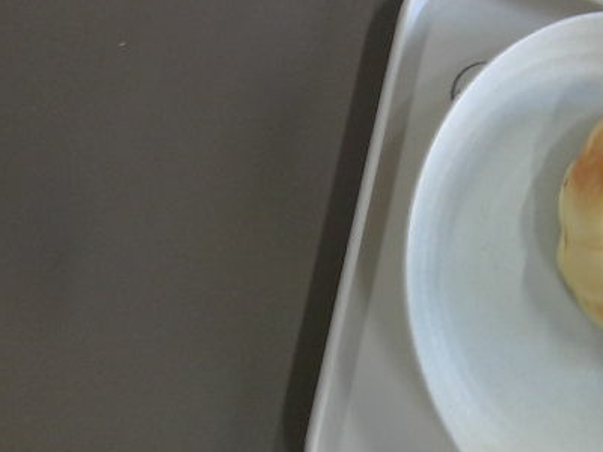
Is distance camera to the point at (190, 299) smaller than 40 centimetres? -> Yes.
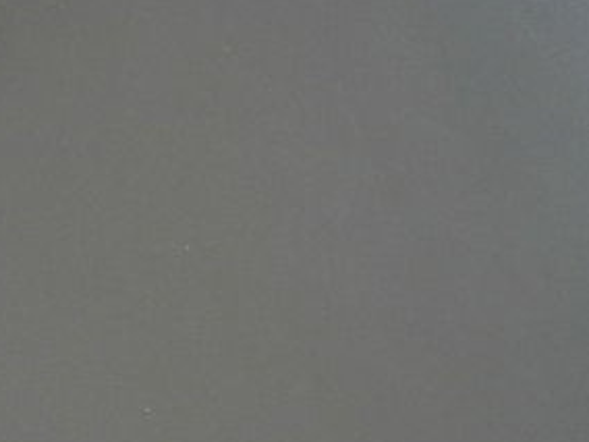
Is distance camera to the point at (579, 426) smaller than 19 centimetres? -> No.
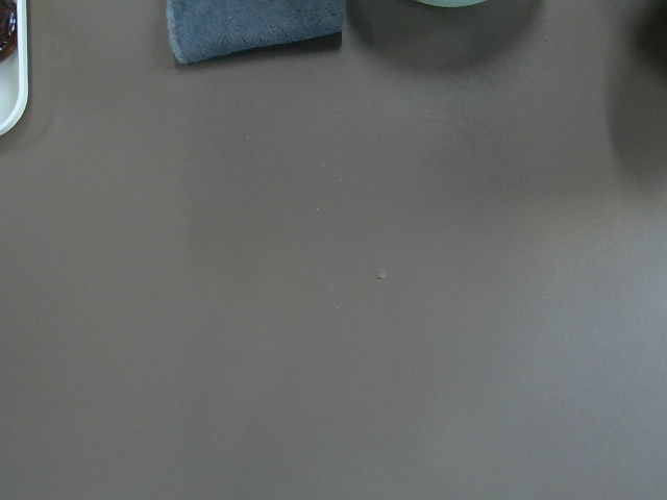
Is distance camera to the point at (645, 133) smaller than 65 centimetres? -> Yes.
